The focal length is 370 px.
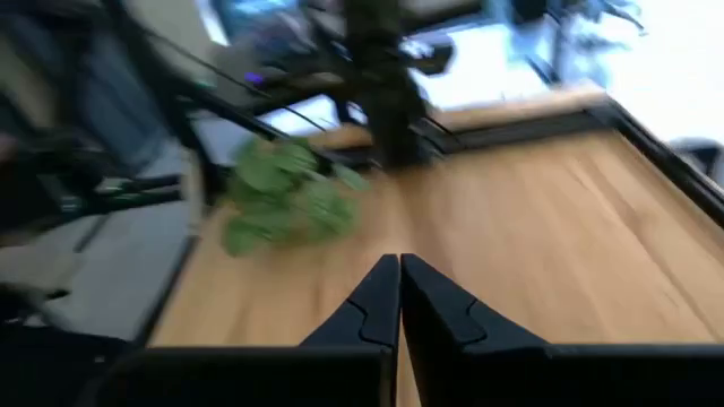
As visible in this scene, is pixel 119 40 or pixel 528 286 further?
pixel 119 40

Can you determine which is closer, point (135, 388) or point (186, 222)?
point (135, 388)

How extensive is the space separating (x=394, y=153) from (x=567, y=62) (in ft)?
9.318

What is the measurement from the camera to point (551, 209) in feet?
1.695

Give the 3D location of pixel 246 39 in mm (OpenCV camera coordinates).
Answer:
(-406, -541, 1201)

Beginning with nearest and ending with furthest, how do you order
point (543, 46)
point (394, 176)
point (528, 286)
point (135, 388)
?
point (135, 388)
point (528, 286)
point (394, 176)
point (543, 46)

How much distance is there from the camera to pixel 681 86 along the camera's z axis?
224.4 cm

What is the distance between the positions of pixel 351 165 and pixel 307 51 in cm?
47.3

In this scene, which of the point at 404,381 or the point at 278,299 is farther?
the point at 278,299

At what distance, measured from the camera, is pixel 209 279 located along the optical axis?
1.782ft

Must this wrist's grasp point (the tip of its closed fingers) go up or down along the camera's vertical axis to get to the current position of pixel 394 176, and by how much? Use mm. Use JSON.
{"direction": "up", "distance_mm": 65}

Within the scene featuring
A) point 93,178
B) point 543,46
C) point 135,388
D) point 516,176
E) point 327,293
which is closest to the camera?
point 135,388

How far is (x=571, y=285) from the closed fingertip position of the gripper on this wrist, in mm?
393

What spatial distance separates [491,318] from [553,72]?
10.616 ft

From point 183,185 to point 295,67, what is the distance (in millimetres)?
473

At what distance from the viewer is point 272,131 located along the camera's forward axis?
0.615 m

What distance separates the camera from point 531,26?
9.854ft

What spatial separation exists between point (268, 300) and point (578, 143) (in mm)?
557

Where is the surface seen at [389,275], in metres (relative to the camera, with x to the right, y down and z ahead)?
(0.005, 0.017, 0.088)

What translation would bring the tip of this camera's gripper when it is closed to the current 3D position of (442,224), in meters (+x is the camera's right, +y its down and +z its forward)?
(0.097, 0.013, 0.428)

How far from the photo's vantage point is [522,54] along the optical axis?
3.055m

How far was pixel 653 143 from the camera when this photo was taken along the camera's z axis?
0.557 m

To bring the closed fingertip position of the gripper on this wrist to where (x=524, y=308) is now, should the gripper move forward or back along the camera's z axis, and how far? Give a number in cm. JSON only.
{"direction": "forward", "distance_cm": 30.5}

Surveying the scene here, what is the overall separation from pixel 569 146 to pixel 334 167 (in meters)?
0.400

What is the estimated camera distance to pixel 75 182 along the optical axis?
725 millimetres

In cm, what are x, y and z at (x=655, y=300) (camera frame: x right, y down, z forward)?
(30.7, 10.4, 38.9)

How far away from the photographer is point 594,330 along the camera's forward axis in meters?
0.379
